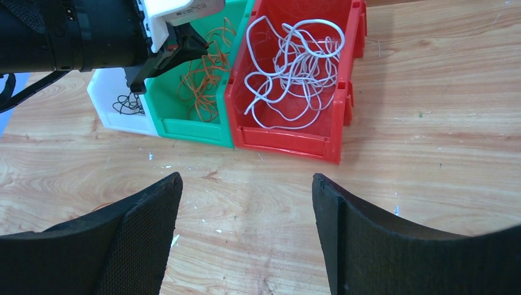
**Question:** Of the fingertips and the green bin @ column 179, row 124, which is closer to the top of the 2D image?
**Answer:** The green bin @ column 179, row 124

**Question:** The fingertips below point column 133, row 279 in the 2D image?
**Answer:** No

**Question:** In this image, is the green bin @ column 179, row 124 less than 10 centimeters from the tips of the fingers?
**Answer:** No

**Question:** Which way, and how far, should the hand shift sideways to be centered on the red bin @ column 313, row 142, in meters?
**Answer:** Right by 0.060 meters

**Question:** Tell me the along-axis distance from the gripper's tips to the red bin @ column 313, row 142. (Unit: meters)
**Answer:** 0.089 meters

